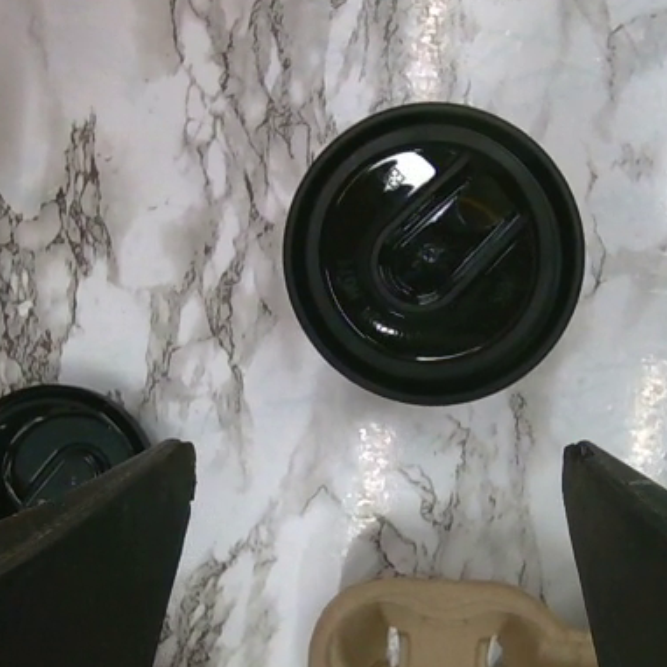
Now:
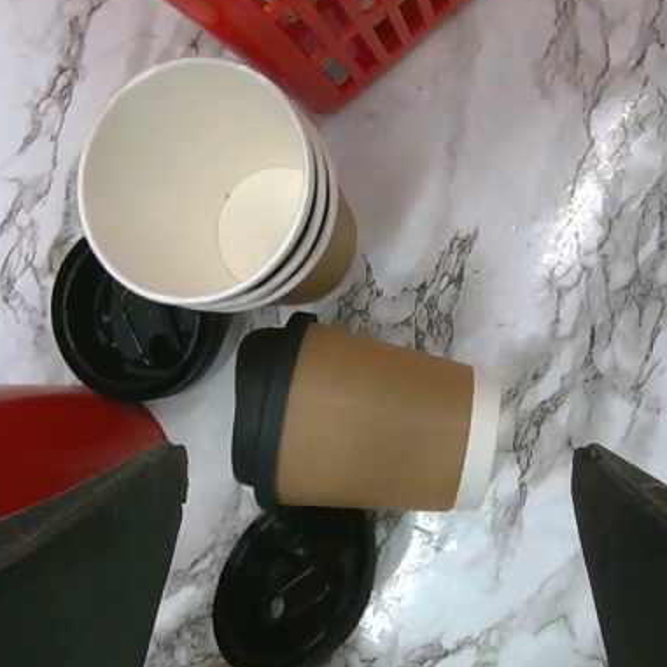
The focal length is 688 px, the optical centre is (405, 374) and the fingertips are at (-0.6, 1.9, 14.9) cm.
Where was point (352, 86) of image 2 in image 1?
out of view
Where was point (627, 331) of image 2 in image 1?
[281, 168]
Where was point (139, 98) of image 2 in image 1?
out of view
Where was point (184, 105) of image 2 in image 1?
out of view
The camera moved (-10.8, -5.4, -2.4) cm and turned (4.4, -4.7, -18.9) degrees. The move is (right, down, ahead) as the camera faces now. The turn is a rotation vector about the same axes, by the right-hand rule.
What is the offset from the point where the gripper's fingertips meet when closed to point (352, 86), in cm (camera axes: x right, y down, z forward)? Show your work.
Match in image 1: out of view, so can't triangulate
Estimated depth ≈ 33.5 cm
Right of the camera = (x - centre x) * depth / focal length = (352 - 405) * 33.5 / 688 = -2.6 cm
Down from the camera = (y - centre y) * depth / focal length = (86 - 374) * 33.5 / 688 = -14.0 cm
From the fingertips = (right, down, depth) - fingertips = (-2.6, -14.0, 33.5) - (-0.6, 1.9, 14.9) = (-2.0, -15.9, 18.6) cm
Would closing now pinch that exact spot? no
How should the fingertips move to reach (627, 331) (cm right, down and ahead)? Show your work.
Match in image 1: (281, 168)
Lens distortion: small
Corrected for the turn = (281, 168) rotated by (-4.4, 4.7, 18.9) degrees = (402, 206)
Disparity in x = 402 - 627 = -225 px
Pixels from centre = 402 - 405 = -3 px
Depth = (focal length * move right - pixels from centre * move ahead) / disparity = (688 * (-10.8) - (-3) * (-2.4)) / (-225) = (-7430.4 - 7.2) / (-225) = -7437.6 / (-225) = 33.1 cm
Right of the camera = (x - centre x) * depth / focal length = (627 - 405) * 33.1 / 688 = 10.7 cm
Down from the camera = (y - centre y) * depth / focal length = (331 - 374) * 33.1 / 688 = -2.1 cm
From the fingertips = (right, down, depth) - fingertips = (10.7, -2.1, 33.1) - (-0.6, 1.9, 14.9) = (11.3, -4.0, 18.2) cm
Would closing now pinch that exact spot? no
